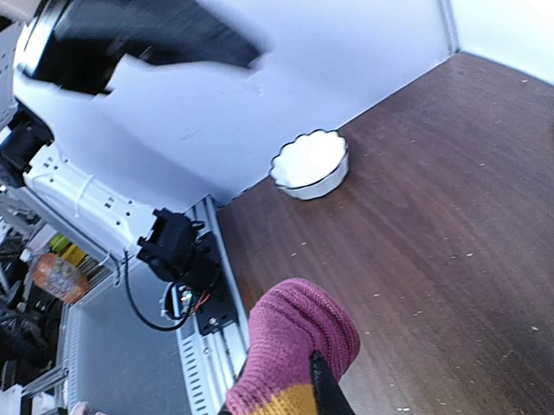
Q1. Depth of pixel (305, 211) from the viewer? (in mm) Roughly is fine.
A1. around 475 mm

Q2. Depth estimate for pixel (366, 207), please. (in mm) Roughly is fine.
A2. around 421 mm

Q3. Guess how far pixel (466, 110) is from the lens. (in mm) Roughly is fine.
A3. around 441 mm

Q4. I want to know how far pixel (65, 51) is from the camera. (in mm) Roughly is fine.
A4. around 82 mm

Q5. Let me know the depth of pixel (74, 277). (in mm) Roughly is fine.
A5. around 633 mm

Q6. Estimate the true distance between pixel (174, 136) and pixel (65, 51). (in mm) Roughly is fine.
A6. around 475 mm

